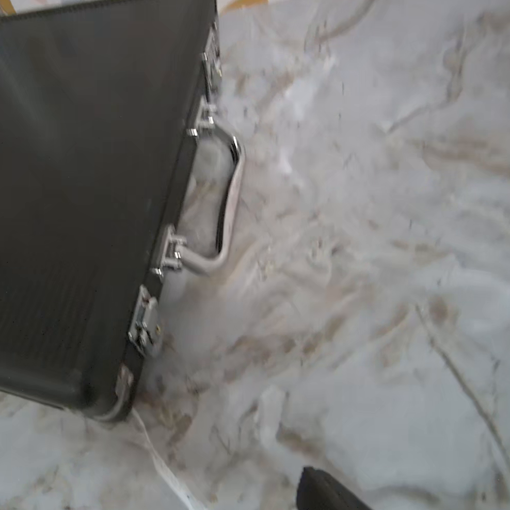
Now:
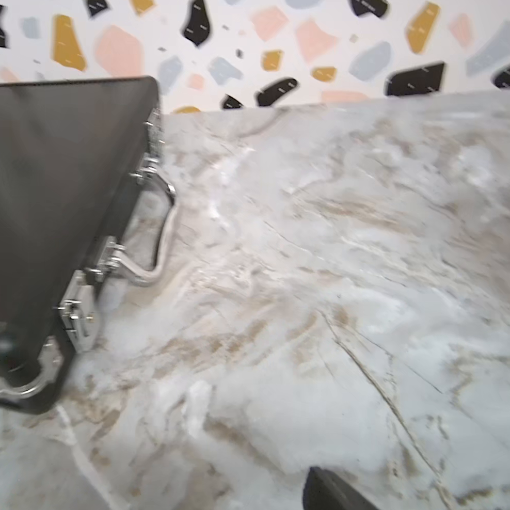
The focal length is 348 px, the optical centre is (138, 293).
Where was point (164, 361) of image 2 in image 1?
[233, 363]
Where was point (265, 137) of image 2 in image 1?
[354, 37]
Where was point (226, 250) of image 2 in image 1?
[301, 221]
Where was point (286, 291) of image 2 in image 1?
[372, 276]
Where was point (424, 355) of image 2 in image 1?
out of view
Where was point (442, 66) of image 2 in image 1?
out of view
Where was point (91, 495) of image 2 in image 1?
[172, 497]
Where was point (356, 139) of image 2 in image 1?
[487, 27]
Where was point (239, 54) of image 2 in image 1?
out of view
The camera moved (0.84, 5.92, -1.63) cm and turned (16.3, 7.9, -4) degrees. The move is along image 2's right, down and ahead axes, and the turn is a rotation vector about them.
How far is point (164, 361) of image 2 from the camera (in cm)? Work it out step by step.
Same point in image 1: (233, 363)
Lens distortion: small
Corrected for the turn = (233, 363) rotated by (-16.3, -7.9, 4) degrees = (181, 477)
Disparity in y = 477 - 361 = 116 px
Pixels from centre = 477 - 293 = 184 px
Depth = (focal length * move down - pixels from centre * move ahead) / disparity = (348 * 5.92 - 184 * (-1.63)) / 116 = (2060.16 - (-299.92)) / 116 = 2360.08 / 116 = 20.3 cm
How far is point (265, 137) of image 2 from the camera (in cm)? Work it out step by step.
Same point in image 1: (354, 37)
Lens distortion: small, but non-square pixels can throw off triangulation
Depth by eye ~ 36.4 cm
